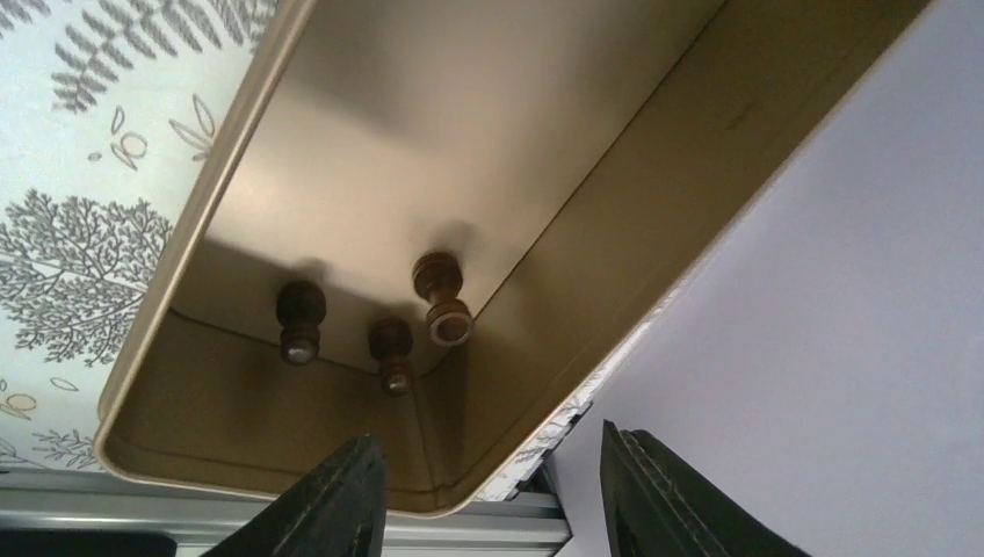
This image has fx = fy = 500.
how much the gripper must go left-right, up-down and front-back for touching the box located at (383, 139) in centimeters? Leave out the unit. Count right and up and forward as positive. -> (-3.6, 4.8, 7.3)
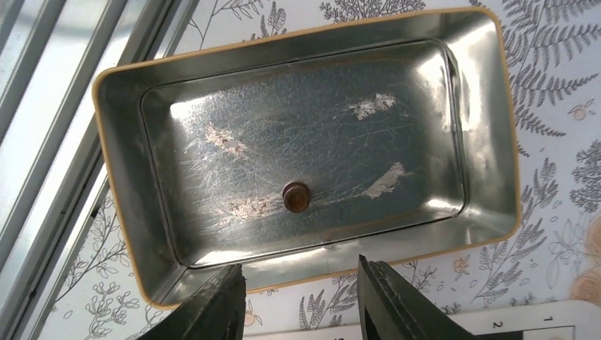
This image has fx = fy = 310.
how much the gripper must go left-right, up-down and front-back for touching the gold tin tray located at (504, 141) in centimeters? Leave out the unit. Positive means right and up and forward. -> (10.6, 1.7, 8.6)
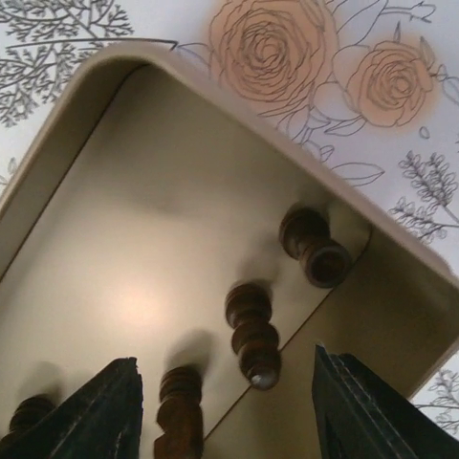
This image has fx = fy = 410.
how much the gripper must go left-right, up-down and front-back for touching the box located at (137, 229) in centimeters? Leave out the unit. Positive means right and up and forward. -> (-3.4, 1.3, 5.4)
